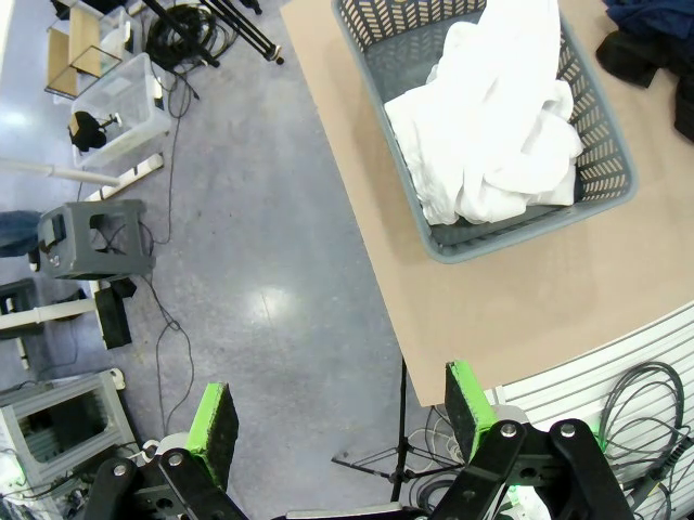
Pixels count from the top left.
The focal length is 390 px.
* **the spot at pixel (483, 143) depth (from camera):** 333 millimeters.
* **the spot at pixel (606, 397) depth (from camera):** 546 millimeters.
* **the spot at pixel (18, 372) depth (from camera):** 1910 millimeters.
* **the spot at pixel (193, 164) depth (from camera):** 1507 millimeters.
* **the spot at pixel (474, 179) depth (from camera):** 345 millimeters.
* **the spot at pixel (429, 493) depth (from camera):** 1291 millimeters.
